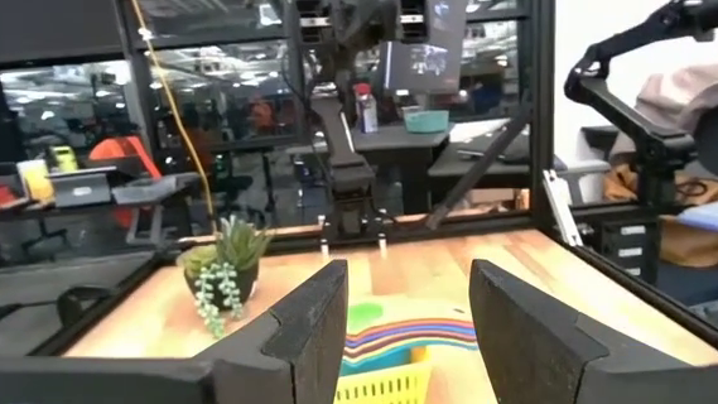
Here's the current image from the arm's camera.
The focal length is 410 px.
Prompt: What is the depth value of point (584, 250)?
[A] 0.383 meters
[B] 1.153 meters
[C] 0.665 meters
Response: C

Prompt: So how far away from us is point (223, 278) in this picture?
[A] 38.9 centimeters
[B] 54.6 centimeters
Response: B

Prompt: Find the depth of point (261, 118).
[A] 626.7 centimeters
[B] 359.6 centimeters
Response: B

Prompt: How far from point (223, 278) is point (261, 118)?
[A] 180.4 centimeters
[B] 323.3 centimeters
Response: B

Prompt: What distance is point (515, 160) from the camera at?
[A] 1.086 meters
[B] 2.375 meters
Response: A

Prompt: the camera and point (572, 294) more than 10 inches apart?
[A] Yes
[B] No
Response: A

